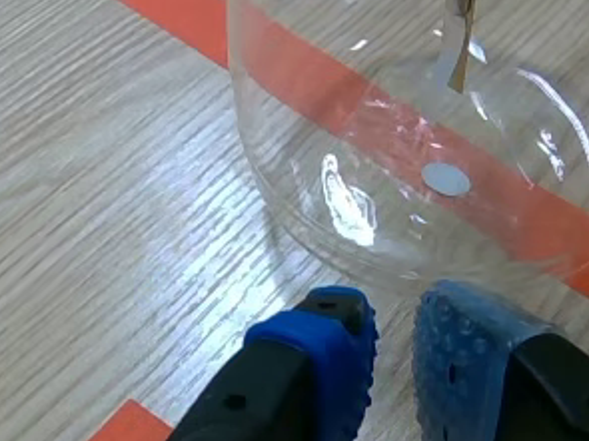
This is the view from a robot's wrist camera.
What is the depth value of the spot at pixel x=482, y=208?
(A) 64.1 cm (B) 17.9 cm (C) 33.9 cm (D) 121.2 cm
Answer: B
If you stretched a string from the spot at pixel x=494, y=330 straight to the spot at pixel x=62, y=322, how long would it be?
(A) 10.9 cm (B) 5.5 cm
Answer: A
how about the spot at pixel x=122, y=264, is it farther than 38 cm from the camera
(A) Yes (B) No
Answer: B
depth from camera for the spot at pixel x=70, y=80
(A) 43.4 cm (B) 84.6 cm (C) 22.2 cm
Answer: C
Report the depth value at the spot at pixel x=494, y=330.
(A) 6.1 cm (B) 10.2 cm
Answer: B
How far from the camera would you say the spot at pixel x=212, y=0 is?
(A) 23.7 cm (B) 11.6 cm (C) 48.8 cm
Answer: A
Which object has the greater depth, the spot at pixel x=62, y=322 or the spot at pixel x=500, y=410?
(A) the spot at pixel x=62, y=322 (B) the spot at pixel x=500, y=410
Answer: A
